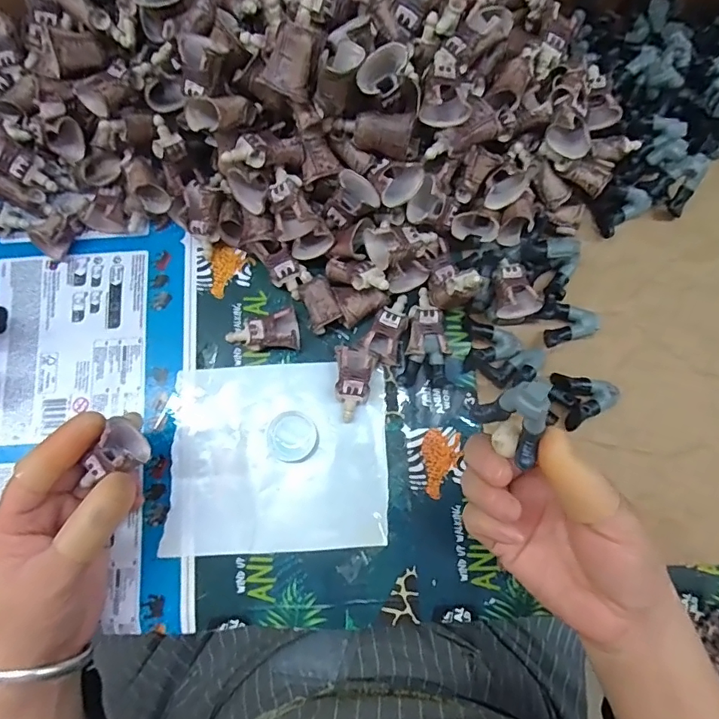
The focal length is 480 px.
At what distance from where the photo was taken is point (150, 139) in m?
0.32

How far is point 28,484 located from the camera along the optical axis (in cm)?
26.5

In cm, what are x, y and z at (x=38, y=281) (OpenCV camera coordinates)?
(-23.0, -5.6, 34.7)

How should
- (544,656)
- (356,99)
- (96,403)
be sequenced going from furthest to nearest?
(544,656) > (96,403) > (356,99)

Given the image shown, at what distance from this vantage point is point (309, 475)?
31.7cm

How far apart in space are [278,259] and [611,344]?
23.9 cm

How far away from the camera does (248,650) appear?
0.37 metres

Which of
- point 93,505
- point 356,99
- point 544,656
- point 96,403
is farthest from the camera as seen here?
point 544,656

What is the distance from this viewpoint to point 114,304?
0.34 metres

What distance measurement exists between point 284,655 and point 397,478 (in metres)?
0.17

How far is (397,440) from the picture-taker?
0.33 m

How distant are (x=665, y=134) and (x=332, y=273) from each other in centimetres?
25.5

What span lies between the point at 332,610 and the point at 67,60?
15.48 inches

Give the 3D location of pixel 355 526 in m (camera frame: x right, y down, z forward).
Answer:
(-0.003, 0.107, 0.312)

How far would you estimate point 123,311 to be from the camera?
0.34m

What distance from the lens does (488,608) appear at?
0.30m

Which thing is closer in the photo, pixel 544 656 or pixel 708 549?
pixel 708 549

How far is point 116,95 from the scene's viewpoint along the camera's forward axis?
0.30 meters

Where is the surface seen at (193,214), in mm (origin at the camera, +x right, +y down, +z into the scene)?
(-115, -100, 335)

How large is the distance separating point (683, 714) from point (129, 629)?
31.4cm

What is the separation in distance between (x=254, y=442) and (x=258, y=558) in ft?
0.24

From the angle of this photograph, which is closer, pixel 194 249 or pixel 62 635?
pixel 62 635
